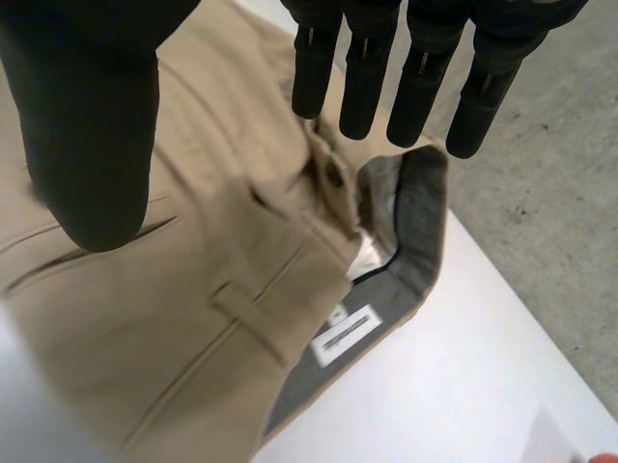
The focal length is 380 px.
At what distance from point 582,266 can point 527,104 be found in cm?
22.7

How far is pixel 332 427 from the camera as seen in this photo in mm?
223

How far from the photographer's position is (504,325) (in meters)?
0.43

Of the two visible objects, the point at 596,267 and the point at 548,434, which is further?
the point at 596,267

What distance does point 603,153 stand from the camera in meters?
0.47

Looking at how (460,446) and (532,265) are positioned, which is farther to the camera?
(532,265)

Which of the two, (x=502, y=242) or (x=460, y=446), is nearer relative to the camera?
(x=460, y=446)

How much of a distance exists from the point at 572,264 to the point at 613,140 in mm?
162

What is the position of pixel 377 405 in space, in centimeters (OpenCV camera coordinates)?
(4.8, 11.8, 25.2)

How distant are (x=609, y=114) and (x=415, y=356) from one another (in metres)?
0.40

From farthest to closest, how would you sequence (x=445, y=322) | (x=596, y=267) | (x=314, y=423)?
(x=596, y=267), (x=445, y=322), (x=314, y=423)

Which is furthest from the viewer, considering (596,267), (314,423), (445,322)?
(596,267)

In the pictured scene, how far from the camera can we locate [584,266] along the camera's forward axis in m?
0.49

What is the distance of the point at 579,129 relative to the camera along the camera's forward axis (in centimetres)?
47.7

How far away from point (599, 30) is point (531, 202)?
0.713ft

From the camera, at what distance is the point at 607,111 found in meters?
0.46

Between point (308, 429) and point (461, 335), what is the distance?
0.21 m

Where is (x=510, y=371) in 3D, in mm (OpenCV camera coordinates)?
(208, 146, 383)

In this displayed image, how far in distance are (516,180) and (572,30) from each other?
0.19 m

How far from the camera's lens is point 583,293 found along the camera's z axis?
495 mm

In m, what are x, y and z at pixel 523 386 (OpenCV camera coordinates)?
(0.223, 0.161, 0.385)

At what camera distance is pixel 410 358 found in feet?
0.98

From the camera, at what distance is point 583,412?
1.428 feet
